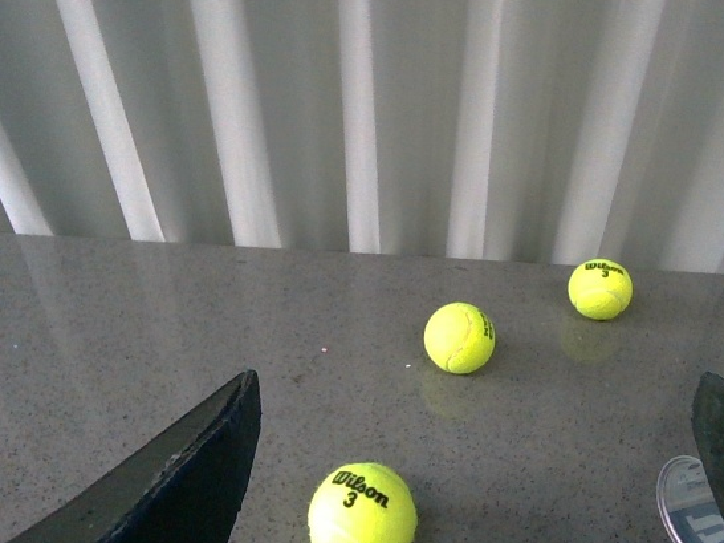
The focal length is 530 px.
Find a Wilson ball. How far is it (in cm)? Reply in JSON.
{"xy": [600, 282], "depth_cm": 57.9}
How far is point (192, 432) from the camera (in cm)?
7.9
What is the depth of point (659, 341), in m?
0.581
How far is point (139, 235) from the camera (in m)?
0.721
